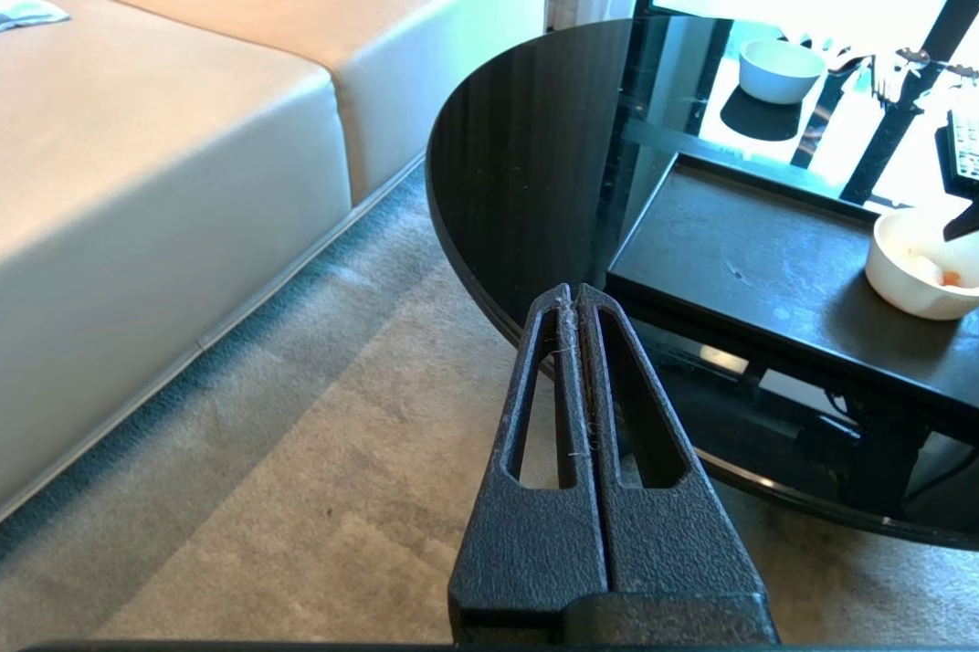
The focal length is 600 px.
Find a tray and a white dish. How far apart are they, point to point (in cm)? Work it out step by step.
Tray: at (743, 249), depth ~ 59.2 cm
White dish: at (780, 69), depth ~ 86.5 cm
Offset across the image ~ 34.5 cm
Depth offset = 86.5 - 59.2 = 27.3 cm
Straight-line distance = sqrt(offset across the image**2 + depth offset**2) = sqrt(34.5**2 + 27.3**2) = 44.0 cm
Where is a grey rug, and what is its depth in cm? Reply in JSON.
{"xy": [256, 519], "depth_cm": 83.4}
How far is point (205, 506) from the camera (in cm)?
84.4
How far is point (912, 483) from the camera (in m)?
0.431
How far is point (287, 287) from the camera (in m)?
1.153
